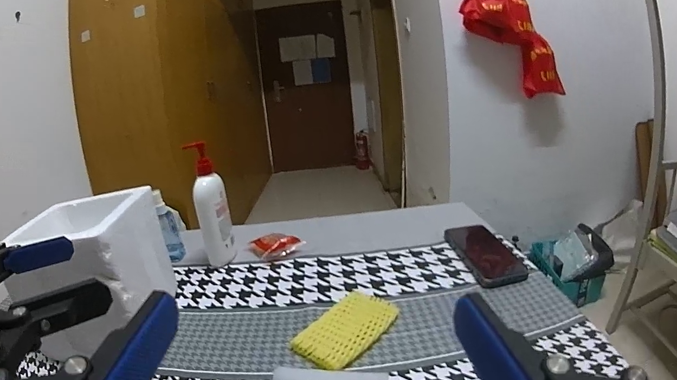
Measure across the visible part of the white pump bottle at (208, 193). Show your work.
Actual size ≈ 19.8 cm
Edge pixels: (198, 141), (222, 265)
Apparent size = √((222 - 198)² + (265 - 141)²) = 126 px
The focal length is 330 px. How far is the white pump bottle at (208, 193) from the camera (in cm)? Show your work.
Depth = focal length · actual size / apparent size = 330 · 19.8 / 126 = 51.9 cm
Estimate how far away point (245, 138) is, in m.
2.937
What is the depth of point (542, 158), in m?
1.337
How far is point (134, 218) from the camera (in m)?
0.341
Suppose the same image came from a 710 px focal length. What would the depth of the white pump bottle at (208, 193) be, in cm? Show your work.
Depth = focal length · actual size / apparent size = 710 · 19.8 / 126 = 111.6 cm
